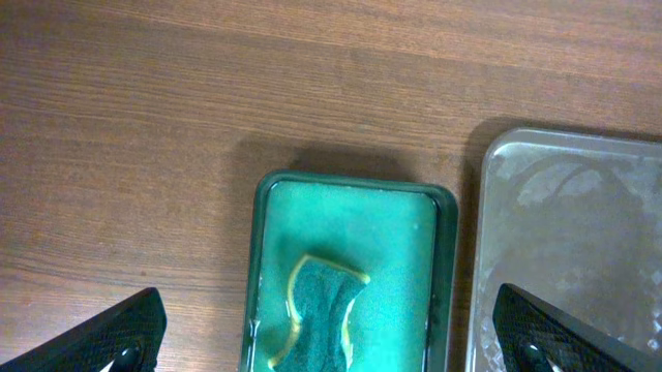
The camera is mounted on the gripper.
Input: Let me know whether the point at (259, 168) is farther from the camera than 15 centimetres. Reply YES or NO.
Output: YES
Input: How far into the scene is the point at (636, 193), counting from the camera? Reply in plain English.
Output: Roughly 37.1 centimetres from the viewpoint.
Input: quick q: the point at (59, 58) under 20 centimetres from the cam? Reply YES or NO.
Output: NO
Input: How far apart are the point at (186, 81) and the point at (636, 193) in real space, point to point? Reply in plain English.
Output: I'd say 50.5 centimetres.
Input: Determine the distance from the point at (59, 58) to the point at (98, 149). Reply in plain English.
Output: It's about 10.2 centimetres.
